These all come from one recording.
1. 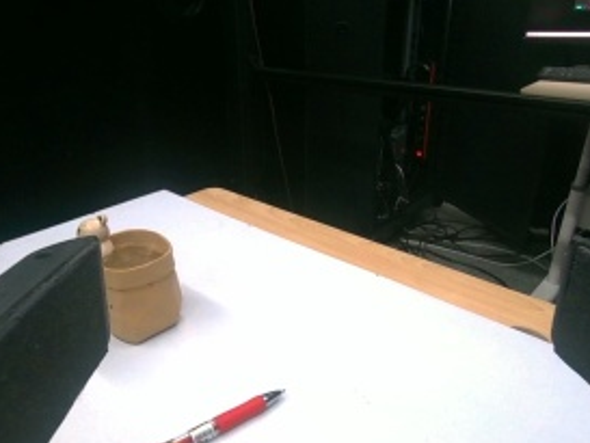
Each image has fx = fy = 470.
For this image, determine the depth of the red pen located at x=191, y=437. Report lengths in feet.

1.0 ft.

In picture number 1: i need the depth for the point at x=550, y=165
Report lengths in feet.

5.6 ft.

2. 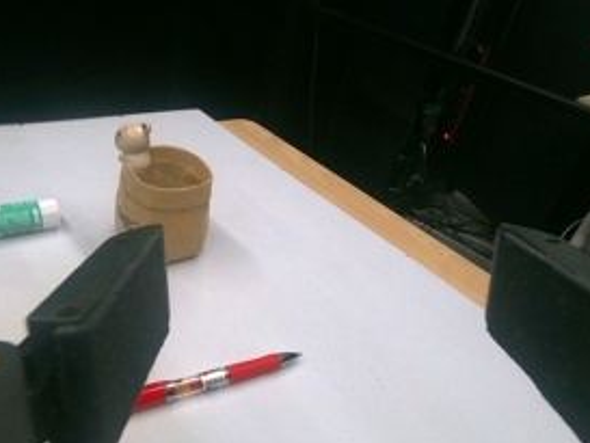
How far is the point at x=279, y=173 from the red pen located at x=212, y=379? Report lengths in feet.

1.1 ft.

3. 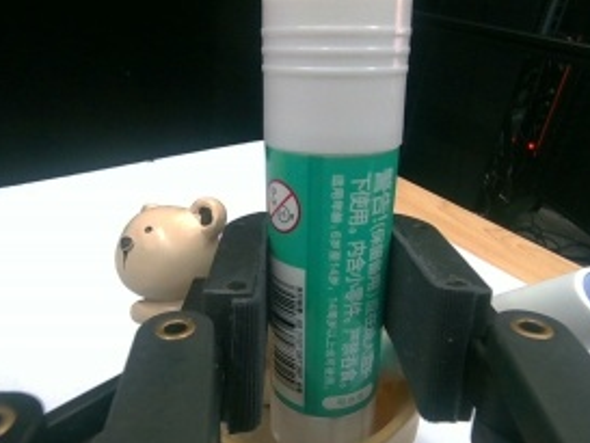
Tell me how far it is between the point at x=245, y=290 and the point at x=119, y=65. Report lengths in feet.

3.5 ft.

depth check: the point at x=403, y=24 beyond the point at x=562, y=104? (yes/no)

No.

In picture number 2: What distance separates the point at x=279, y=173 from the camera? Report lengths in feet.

1.9 ft.

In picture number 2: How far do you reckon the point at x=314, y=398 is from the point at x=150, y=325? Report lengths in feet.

0.8 ft.

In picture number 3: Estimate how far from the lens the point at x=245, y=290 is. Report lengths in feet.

0.2 ft.

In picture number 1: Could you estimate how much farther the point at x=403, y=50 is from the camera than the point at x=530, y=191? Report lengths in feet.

1.0 ft.

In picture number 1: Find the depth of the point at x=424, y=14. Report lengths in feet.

6.5 ft.

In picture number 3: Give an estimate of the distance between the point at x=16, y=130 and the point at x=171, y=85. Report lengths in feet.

1.1 ft.

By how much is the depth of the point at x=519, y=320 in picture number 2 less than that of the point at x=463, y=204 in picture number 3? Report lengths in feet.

4.4 ft.

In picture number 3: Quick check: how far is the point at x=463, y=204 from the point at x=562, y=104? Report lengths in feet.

2.1 ft.

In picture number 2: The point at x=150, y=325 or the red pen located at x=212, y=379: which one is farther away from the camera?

The red pen located at x=212, y=379.

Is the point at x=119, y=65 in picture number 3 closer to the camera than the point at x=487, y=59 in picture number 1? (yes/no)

Yes.

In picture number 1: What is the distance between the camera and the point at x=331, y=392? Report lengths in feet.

1.2 ft.

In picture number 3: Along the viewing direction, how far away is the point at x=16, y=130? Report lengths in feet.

3.0 ft.

